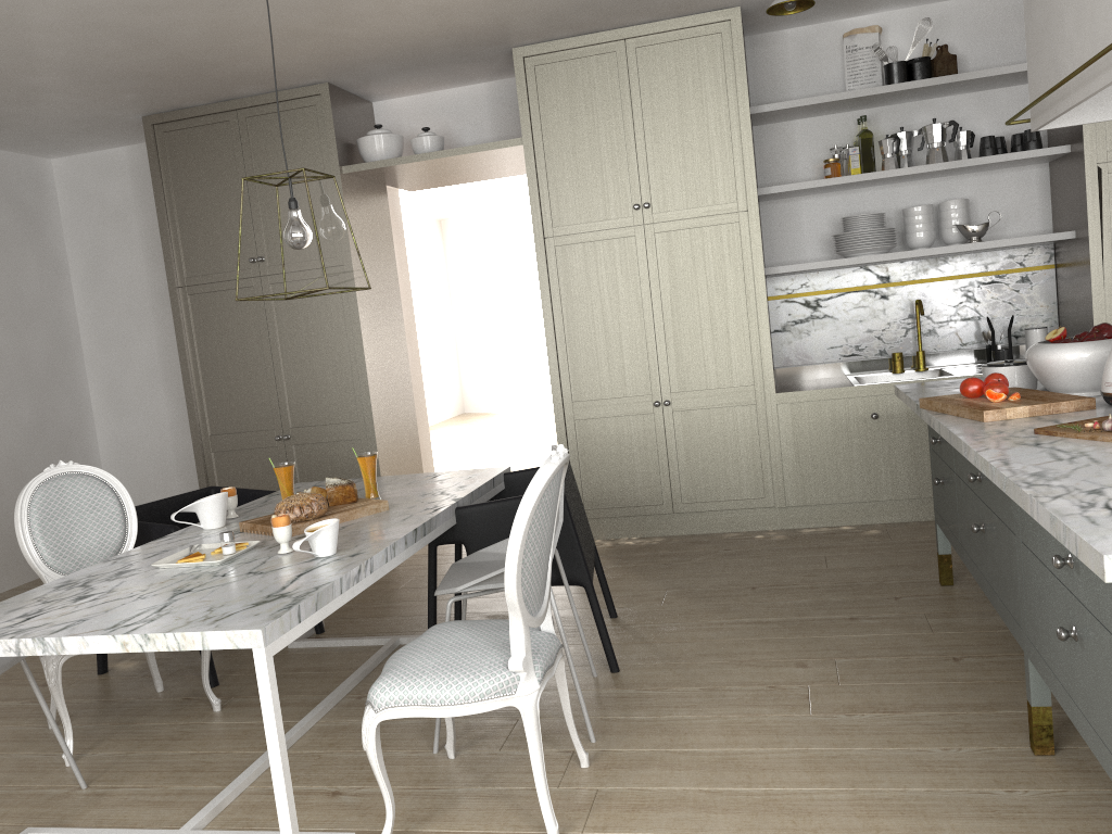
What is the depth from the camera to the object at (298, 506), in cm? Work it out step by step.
Edge pixels: (273, 513), (328, 502)
True span parallel to the image plane ~ 16.3 cm
Span in the image = sqrt((328 - 273)**2 + (513 - 502)**2) = 56 px
Focal length ~ 960 px
Distance from the camera = focal length * true span / span in the image = 960 * 16.3 / 56 = 279.4 cm
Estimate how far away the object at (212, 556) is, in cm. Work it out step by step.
Edge pixels: (152, 565), (259, 542)
True span parallel to the image plane ~ 29.1 cm
Span in the image = sqrt((259 - 152)**2 + (565 - 542)**2) = 109 px
Distance from the camera = focal length * true span / span in the image = 960 * 29.1 / 109 = 256.3 cm
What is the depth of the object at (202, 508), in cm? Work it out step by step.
Edge pixels: (170, 518), (227, 500)
True span parallel to the image plane ~ 18.5 cm
Span in the image = sqrt((227 - 170)**2 + (518 - 500)**2) = 60 px
Distance from the camera = focal length * true span / span in the image = 960 * 18.5 / 60 = 296.0 cm
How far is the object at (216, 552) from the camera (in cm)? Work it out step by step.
Edge pixels: (176, 562), (257, 542)
True span parallel to the image plane ~ 22.3 cm
Span in the image = sqrt((257 - 176)**2 + (562 - 542)**2) = 83 px
Distance from the camera = focal length * true span / span in the image = 960 * 22.3 / 83 = 257.9 cm
